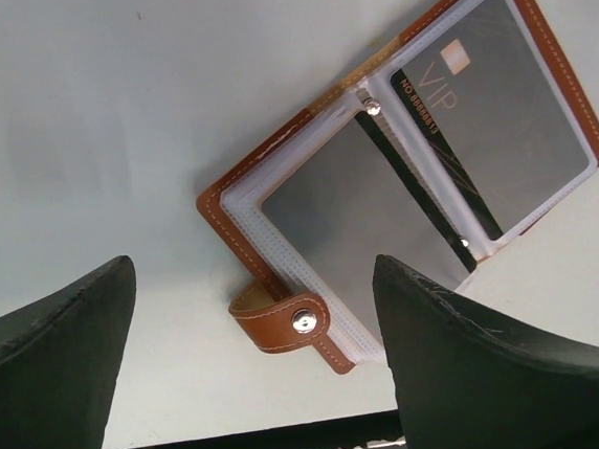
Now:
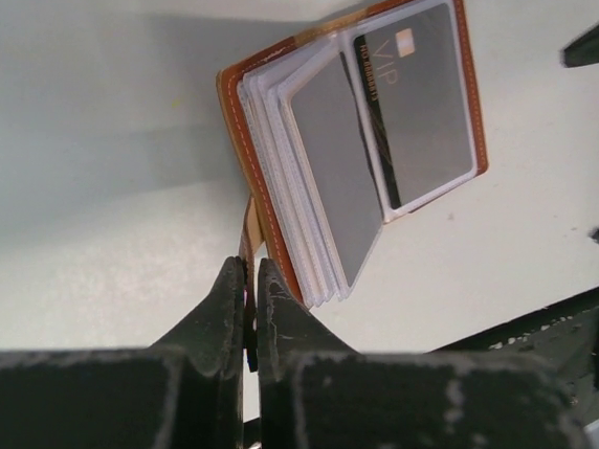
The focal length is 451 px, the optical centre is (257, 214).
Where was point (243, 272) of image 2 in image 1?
on the gripper
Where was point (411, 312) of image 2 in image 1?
[597, 322]
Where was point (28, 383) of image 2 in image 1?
on the gripper
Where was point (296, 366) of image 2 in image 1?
on the gripper
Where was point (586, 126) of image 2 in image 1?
out of view
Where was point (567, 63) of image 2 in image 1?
moved
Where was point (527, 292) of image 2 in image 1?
out of view
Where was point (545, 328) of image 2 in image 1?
out of view
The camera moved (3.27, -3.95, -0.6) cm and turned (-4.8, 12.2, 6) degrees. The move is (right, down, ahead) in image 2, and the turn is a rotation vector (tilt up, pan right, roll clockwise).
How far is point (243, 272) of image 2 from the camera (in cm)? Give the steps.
Match in image 1: it moves with the camera, so can't triangulate
Depth by eye ≈ 12.8 cm
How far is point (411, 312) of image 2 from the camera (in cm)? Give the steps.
Match in image 1: (597, 322)
Lens distortion: small
Without the rotation = (597, 322) rotated by (4.8, -12.2, -6) degrees = (469, 246)
Shift in y = 246 - 312 = -66 px
Pixels from centre = 246 - 214 = 32 px
Depth = (focal length * move down - pixels from centre * move ahead) / shift = (451 * (-3.95) - 32 * (-0.6)) / (-66) = (-1781.45 - (-19.2)) / (-66) = -1762.25 / (-66) = 26.7 cm
